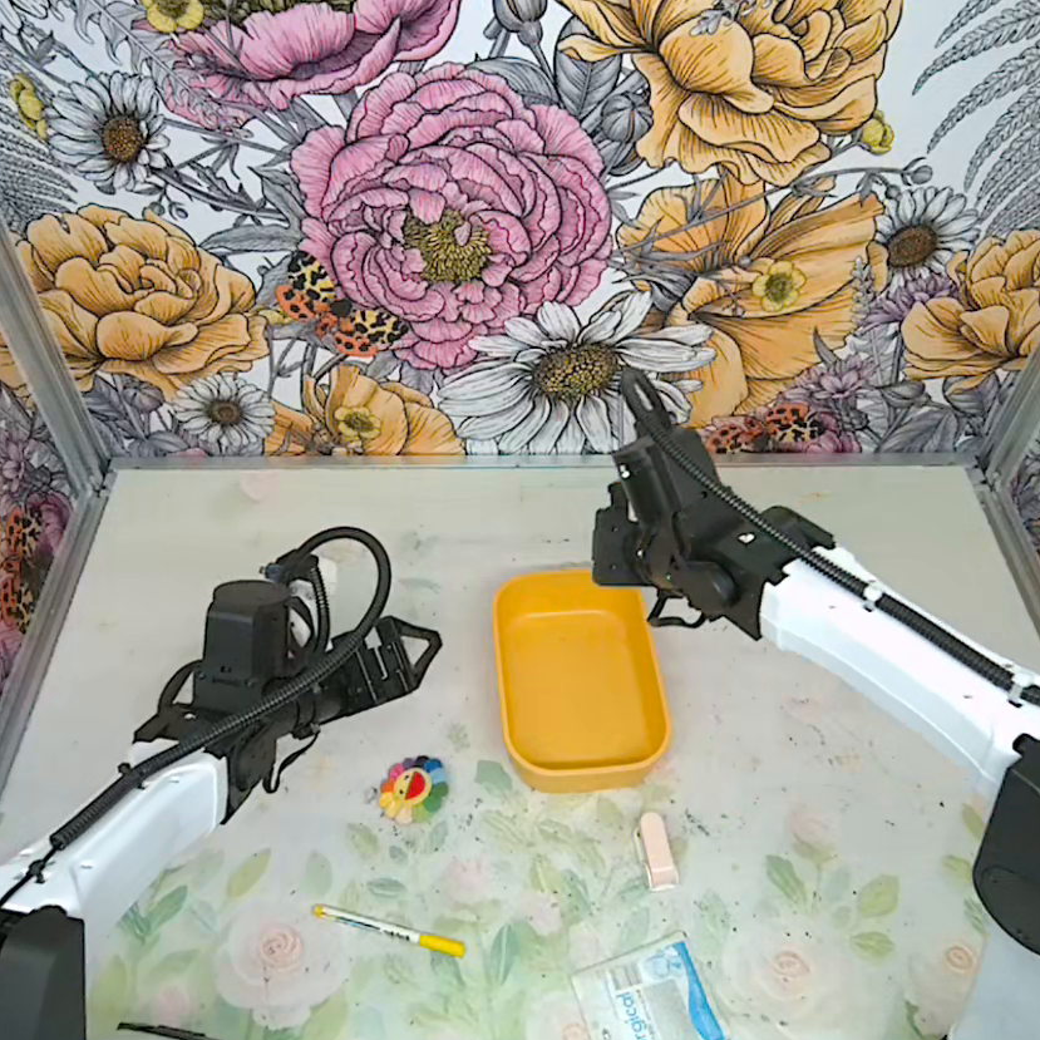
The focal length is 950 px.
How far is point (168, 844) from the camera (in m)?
0.572
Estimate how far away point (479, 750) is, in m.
0.979
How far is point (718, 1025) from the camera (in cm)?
80.3
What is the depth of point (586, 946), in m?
0.853
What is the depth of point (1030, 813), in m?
0.471
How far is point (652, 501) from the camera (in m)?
0.689
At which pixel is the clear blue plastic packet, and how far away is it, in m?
(646, 1008), 0.812 m
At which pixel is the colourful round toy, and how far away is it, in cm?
(413, 790), 92.9 cm
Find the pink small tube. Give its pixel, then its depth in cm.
(656, 849), 88.1 cm
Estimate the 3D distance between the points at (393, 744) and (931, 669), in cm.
58.9
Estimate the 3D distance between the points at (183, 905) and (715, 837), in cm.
50.2
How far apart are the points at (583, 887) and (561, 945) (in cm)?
5.7
